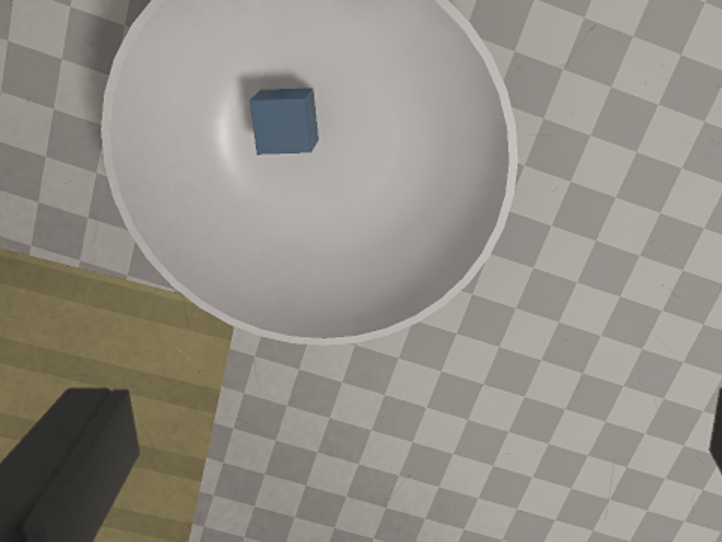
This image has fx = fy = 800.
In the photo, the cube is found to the left of the gripper.
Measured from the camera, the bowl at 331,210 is 32 centimeters away.
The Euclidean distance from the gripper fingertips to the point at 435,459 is 27 centimeters.
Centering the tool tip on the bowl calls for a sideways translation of 4 centimeters left.
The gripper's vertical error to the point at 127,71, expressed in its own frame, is 2 centimeters up.
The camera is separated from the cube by 29 centimeters.
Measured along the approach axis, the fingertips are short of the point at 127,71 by 17 centimeters.
